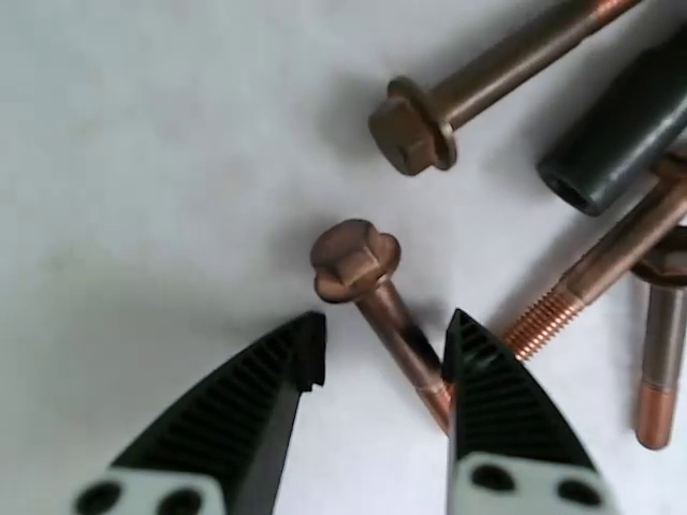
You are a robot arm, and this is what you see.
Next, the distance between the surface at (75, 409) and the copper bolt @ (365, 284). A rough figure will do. The distance is about 75 millimeters.
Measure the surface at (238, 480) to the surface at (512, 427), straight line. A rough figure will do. They're about 48 millimeters apart.
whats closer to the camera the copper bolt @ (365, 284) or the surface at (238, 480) The surface at (238, 480) is closer.
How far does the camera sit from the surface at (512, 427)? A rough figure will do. That's 86 millimeters.
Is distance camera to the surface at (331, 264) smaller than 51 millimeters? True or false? False
